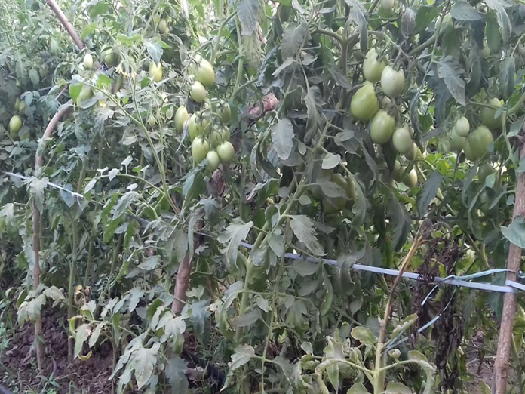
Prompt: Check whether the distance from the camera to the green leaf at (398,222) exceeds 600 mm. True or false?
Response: True

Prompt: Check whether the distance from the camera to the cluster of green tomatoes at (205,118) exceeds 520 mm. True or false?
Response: True

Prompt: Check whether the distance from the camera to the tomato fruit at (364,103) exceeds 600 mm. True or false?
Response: True

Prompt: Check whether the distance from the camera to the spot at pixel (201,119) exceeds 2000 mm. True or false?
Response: False

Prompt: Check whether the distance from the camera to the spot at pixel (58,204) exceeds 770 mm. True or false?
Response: True

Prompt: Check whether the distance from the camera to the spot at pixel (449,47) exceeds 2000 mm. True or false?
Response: False

